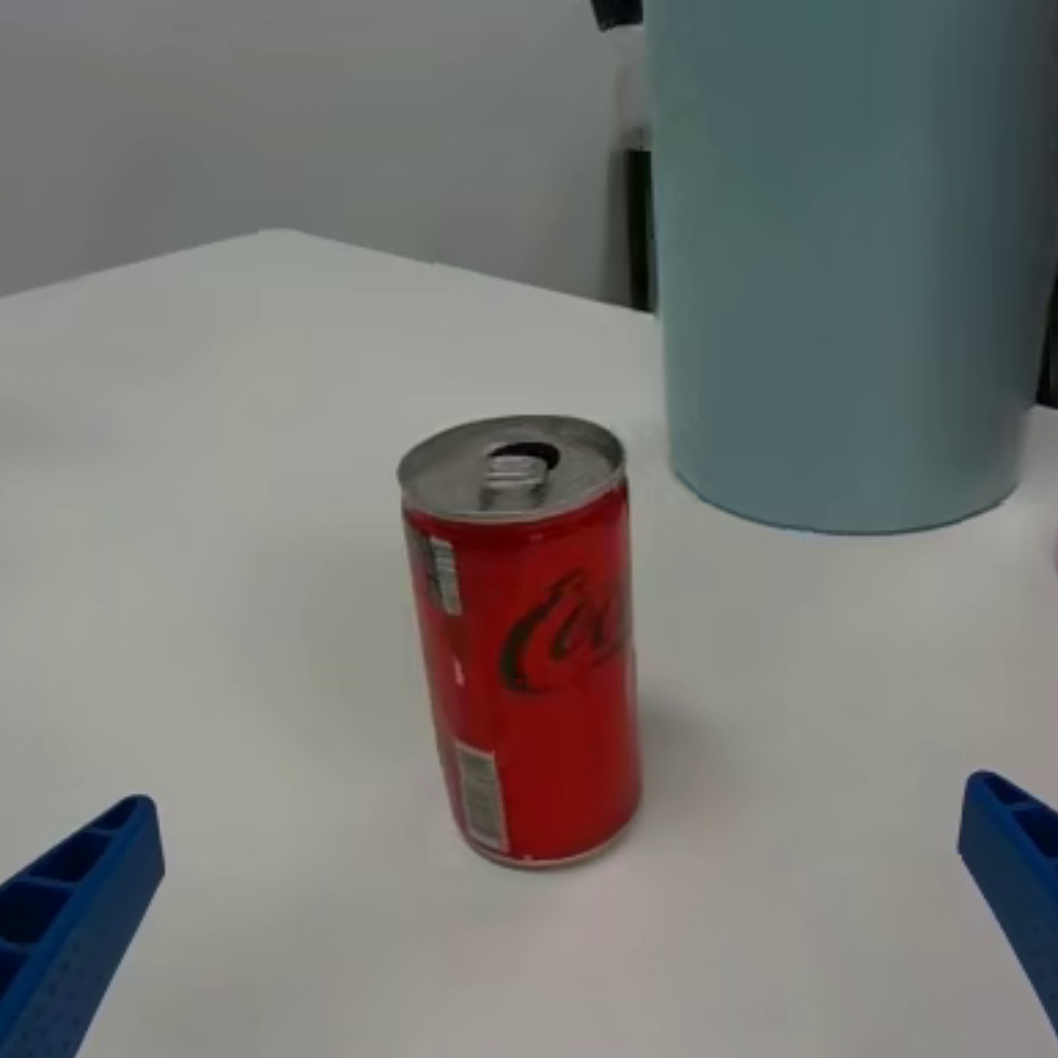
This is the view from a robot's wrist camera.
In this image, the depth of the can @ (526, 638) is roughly 237 mm.
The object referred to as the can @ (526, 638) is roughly 112 mm long.
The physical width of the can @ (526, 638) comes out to 49 mm.
